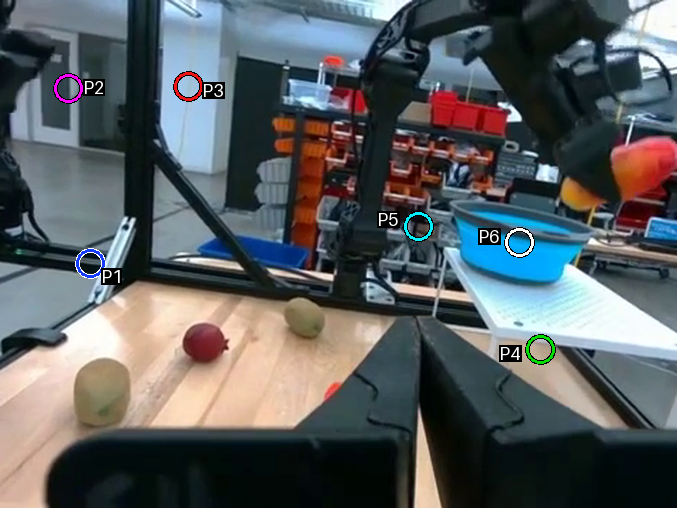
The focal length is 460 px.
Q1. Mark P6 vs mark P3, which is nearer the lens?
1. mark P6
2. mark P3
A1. 1

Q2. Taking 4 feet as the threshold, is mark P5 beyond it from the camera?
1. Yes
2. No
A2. 1

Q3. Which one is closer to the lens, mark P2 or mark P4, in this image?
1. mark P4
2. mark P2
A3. 1

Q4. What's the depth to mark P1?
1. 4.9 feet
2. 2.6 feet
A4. 2

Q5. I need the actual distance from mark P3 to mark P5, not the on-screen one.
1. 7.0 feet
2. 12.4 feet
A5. 2

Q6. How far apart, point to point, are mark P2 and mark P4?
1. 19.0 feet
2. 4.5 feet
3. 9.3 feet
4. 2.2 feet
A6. 1

